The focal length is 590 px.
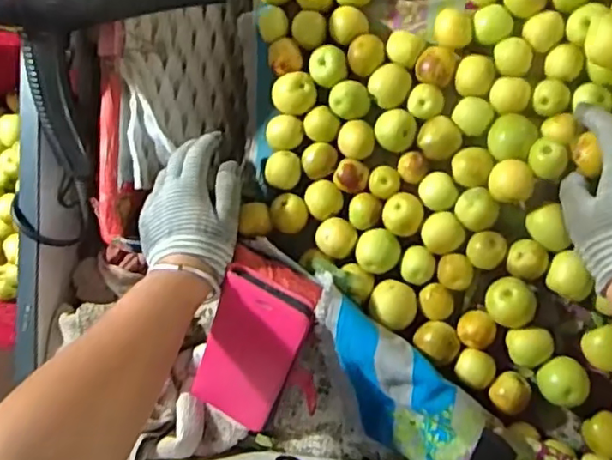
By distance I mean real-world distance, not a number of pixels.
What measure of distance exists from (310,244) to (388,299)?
9.3 cm

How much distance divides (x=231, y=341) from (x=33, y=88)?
0.29m

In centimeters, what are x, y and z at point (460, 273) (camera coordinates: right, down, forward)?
(13.6, 3.8, 52.1)

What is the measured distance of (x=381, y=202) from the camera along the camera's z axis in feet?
1.77

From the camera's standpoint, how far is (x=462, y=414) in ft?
1.55

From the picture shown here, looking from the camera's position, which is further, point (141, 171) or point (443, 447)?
point (141, 171)

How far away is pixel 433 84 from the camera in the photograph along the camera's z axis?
532 millimetres

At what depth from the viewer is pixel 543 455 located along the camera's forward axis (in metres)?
0.49

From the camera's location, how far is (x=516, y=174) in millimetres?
497

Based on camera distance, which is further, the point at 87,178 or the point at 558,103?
the point at 87,178

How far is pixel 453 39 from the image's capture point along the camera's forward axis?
52.0 cm

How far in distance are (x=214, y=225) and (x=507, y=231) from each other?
10.23 inches

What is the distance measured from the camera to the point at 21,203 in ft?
1.81

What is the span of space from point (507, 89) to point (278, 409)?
1.228 ft

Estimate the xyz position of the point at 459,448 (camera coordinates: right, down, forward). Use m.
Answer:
(0.125, 0.179, 0.486)

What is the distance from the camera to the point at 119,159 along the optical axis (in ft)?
1.82

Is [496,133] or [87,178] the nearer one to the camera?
[496,133]

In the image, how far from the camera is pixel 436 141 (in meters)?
0.52

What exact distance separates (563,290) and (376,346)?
16.3cm

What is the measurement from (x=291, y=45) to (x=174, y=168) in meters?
0.16

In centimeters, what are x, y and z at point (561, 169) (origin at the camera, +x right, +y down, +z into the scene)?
(20.7, -4.9, 48.2)
